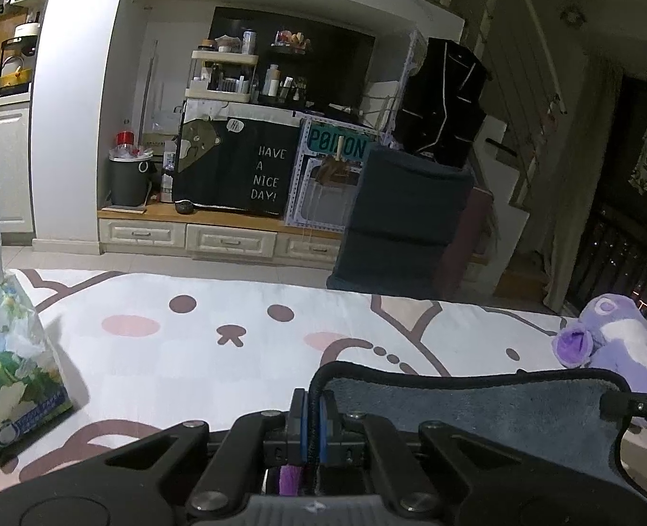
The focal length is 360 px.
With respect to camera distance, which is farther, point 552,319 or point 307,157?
point 307,157

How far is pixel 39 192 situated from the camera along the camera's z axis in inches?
56.32

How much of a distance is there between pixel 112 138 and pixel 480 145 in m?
2.023

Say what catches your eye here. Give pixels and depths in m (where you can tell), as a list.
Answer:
- dark chair (406, 225): 1.062 m
- towel (468, 411)

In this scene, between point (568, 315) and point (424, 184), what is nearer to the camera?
point (424, 184)

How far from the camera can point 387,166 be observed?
37.39 inches

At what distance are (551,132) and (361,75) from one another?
1.279 m

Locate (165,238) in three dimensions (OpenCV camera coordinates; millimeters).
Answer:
(-824, -149, 1738)

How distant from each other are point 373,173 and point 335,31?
56.44 inches

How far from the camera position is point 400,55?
1625 millimetres

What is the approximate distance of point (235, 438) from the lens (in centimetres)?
8.2

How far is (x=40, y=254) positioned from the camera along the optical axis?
5.021 ft

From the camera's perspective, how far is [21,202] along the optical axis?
1437 mm

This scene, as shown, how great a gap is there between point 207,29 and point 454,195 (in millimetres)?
1684

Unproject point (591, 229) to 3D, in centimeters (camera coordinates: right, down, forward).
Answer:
(219.6, -36.8, 231.5)

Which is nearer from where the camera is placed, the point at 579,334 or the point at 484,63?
the point at 579,334

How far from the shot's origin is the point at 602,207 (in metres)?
2.210

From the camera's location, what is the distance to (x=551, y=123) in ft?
6.081
